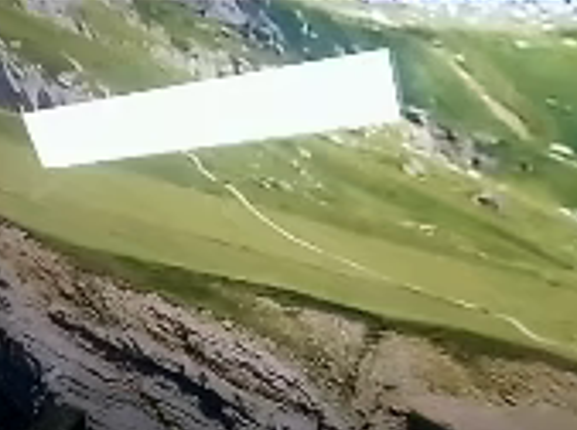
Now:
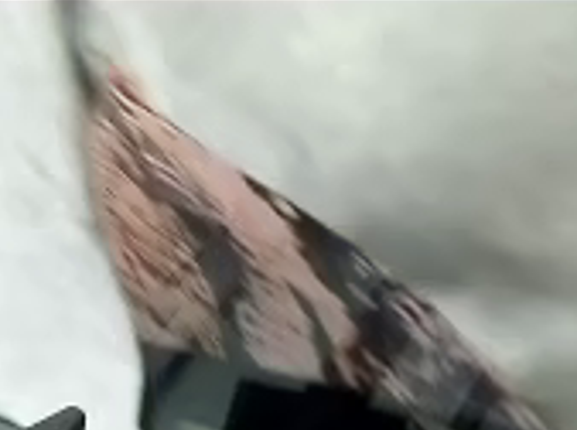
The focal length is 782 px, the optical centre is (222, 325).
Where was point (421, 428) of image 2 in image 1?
on the gripper
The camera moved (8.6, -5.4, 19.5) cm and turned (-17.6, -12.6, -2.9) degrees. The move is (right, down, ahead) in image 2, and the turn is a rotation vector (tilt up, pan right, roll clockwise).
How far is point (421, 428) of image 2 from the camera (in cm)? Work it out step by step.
In image 1: it moves with the camera, so can't triangulate
Estimated depth ≈ 15.7 cm
